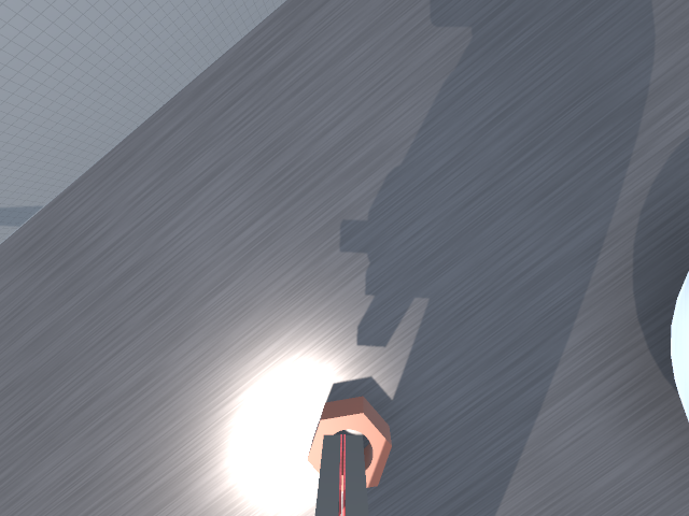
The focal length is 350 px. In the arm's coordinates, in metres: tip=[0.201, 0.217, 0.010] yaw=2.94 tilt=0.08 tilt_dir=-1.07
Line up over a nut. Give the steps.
Nut: at (362, 421)
Spot straight below the gripper: (348, 390)
Gap right in the picture ≈ 0.009 m
Gap up in the picture ≈ -0.007 m
Picture right, in the arm's axes = (cos(yaw), sin(yaw)) = (cos(2.94), sin(2.94)) = (-0.980, 0.200)
Picture up, in the arm's axes = (-sin(yaw), cos(yaw)) = (-0.200, -0.980)
Move = gap right * picture right + gap up * picture up = 0.009 * (-0.980, 0.200) + (-0.007) * (-0.200, -0.980) = (-0.007, 0.009) m
Goal = tip + move = (0.201, 0.217) + (-0.007, 0.009) = (0.194, 0.226) m
Distance to move = sqrt((-0.007)^2 + 0.009^2) = 0.011 m
Already lined up (within 0.02 m)? 0.011 < 0.02, so yes
